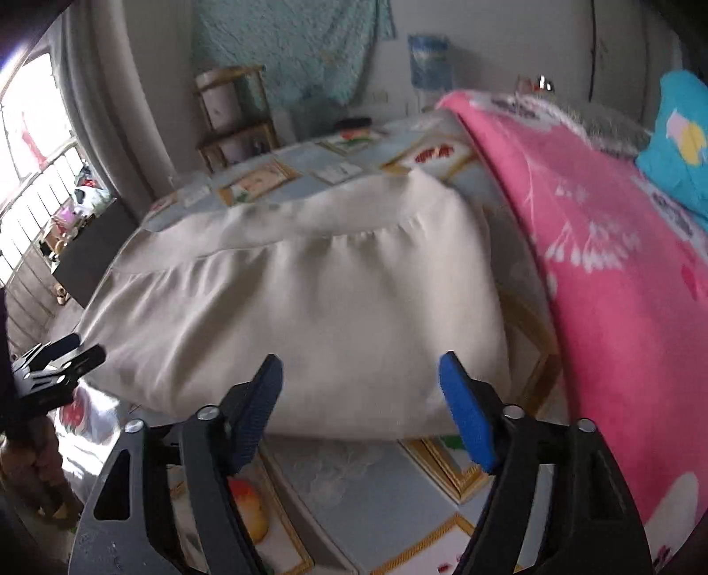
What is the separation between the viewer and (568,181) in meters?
0.255

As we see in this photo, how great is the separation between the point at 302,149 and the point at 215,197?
19.0cm

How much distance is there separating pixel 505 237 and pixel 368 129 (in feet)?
1.349

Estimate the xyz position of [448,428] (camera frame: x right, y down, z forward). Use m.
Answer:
(0.050, 0.077, 0.134)

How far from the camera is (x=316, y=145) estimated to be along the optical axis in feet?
1.539

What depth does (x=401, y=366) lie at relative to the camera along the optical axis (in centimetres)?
15.0

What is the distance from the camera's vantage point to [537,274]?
0.658 ft

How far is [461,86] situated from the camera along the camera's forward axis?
130.2 centimetres

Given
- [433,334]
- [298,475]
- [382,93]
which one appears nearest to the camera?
[298,475]

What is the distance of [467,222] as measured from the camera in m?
0.194

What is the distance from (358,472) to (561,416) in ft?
0.428

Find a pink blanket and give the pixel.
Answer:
(619, 287)

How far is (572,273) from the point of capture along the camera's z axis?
0.582 feet

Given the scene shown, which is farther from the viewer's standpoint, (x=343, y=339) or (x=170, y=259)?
(x=170, y=259)

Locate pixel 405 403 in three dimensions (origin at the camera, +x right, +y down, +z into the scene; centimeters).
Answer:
(2.6, 6.2, 13.9)

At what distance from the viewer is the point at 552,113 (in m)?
0.385

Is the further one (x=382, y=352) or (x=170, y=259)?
(x=170, y=259)

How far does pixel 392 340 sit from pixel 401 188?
17.5 cm
